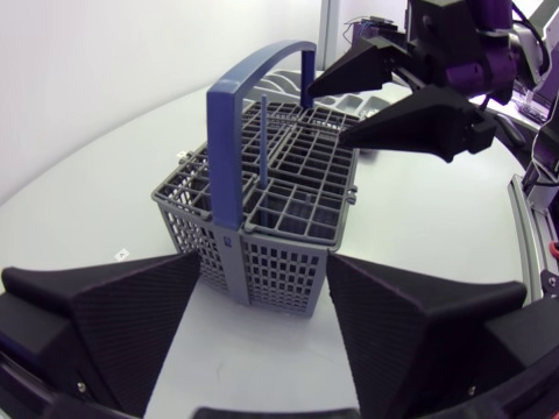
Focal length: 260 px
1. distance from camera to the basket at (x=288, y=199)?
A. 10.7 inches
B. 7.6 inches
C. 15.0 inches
B. 7.6 inches
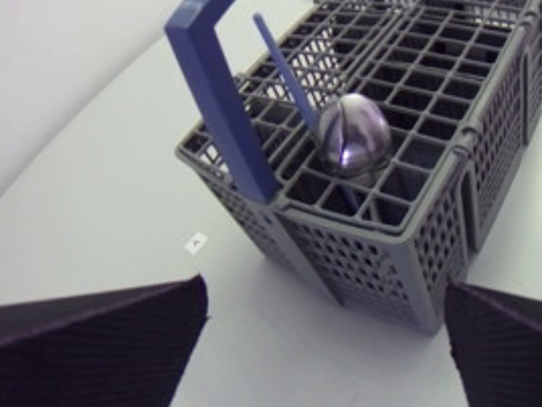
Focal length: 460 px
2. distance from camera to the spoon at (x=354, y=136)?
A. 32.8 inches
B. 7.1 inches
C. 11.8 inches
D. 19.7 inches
B. 7.1 inches
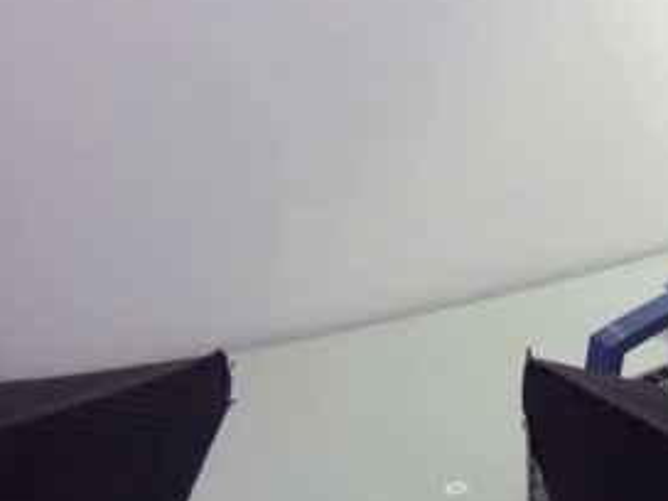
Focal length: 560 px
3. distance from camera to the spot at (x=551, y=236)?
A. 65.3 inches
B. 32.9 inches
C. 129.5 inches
B. 32.9 inches
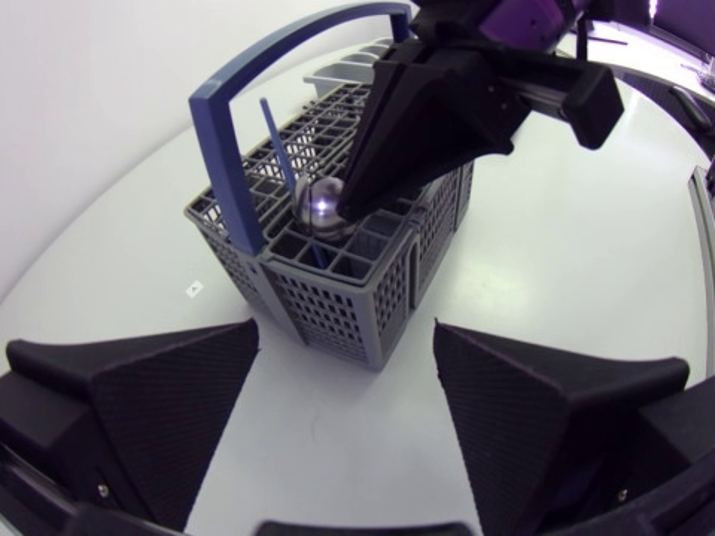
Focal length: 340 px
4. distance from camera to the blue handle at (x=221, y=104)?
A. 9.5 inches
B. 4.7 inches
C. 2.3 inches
B. 4.7 inches
